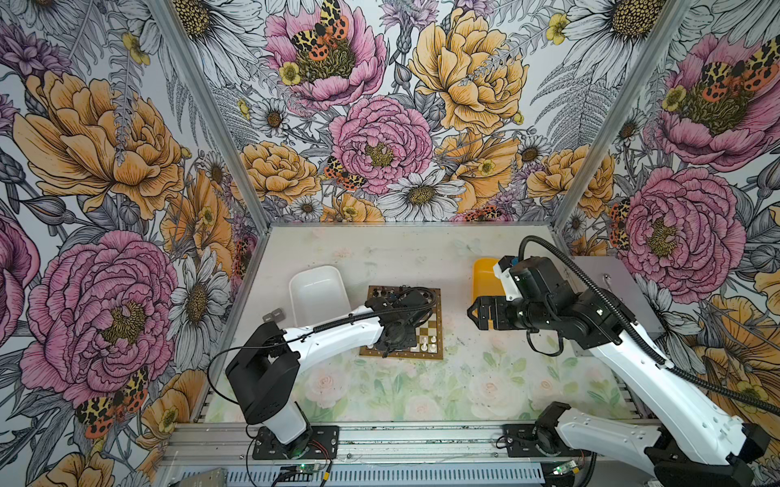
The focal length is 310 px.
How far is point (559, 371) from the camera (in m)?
0.865
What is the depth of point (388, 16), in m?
0.769
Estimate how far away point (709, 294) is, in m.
0.677
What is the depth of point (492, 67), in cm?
85.8
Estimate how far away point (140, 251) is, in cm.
67.8
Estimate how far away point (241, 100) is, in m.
0.918
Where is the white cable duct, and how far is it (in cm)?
(512, 476), 71.3 cm
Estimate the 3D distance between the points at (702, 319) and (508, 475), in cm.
56.2
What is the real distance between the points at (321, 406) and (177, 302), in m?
0.456
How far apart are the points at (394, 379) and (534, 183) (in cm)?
85.3
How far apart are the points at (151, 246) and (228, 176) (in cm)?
41.3
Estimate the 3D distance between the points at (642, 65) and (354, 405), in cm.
118.0
